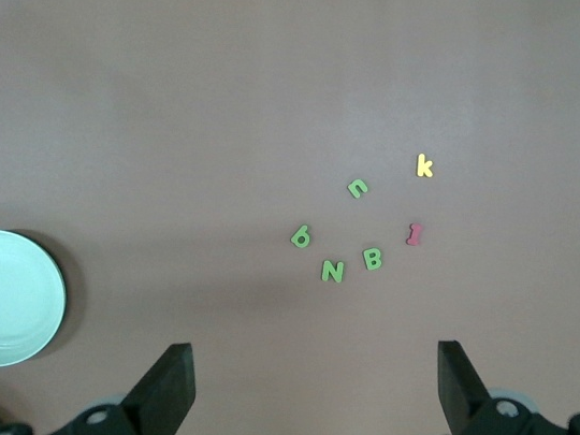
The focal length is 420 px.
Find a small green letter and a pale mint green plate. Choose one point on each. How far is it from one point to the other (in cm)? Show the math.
Small green letter: pixel (302, 238), depth ≈ 62.4 cm
Pale mint green plate: pixel (32, 296), depth ≈ 61.0 cm
Offset across the image ≈ 40.8 cm
Depth offset = 62.4 - 61.0 = 1.4 cm
Total distance = √(offset across the image² + depth offset²) = √(40.8² + 1.4²) = 40.8 cm
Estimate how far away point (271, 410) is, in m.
0.64
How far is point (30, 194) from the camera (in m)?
0.61
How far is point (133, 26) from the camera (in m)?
0.60
